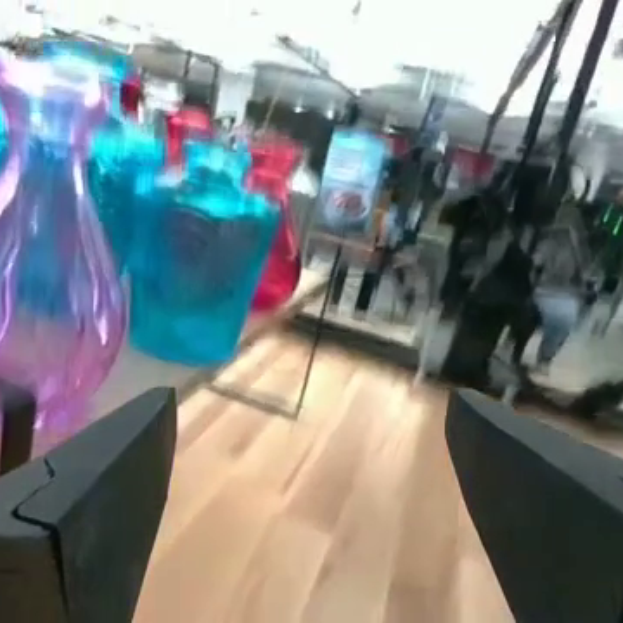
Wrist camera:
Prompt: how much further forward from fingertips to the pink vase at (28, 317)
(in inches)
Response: Around 2.9 inches

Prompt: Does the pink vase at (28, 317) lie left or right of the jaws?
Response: Left

